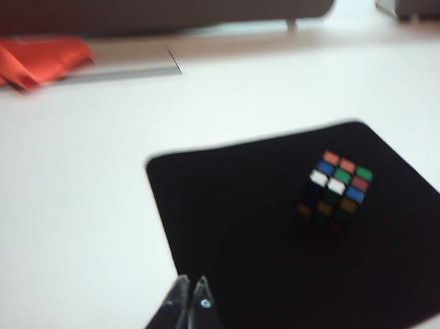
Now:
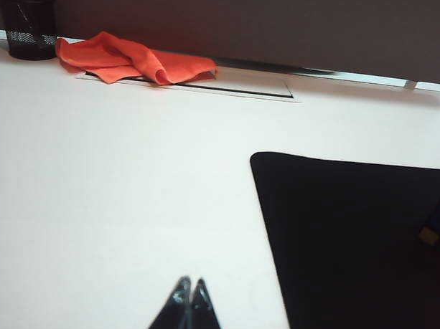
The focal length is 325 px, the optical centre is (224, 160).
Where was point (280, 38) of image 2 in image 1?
[153, 1]
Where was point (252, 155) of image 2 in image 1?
[147, 163]
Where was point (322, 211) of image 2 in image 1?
[217, 208]
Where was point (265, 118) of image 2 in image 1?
[154, 106]
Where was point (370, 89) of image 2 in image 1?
[255, 40]
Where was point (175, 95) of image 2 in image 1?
[50, 99]
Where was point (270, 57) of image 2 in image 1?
[149, 23]
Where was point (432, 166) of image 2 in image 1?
[310, 124]
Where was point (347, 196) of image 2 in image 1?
[238, 183]
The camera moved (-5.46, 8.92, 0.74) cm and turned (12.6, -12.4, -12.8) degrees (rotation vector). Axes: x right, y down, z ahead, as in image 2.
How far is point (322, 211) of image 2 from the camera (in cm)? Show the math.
In image 1: (217, 208)
Lens distortion: small
Without the rotation = (217, 208) rotated by (-12.6, 12.4, 12.8) degrees = (270, 291)
Disparity in y = 291 - 211 = 80 px
Pixels from centre = 291 - 160 = 131 px
Depth = (focal length · move down - pixels from centre · move ahead) / disparity = (325 · 8.92 - 131 · 0.74) / 80 = (2899 - 96.94) / 80 = 2802.06 / 80 = 35.0 cm
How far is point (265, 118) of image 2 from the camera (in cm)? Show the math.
In image 1: (154, 106)
Lens distortion: small
Without the rotation = (154, 106) rotated by (-12.6, 12.4, 12.8) degrees = (231, 172)
Disparity in y = 172 - 118 = 54 px
Pixels from centre = 172 - 160 = 12 px
Depth = (focal length · move down - pixels from centre · move ahead) / disparity = (325 · 8.92 - 12 · 0.74) / 54 = (2899 - 8.88) / 54 = 2890.12 / 54 = 53.5 cm
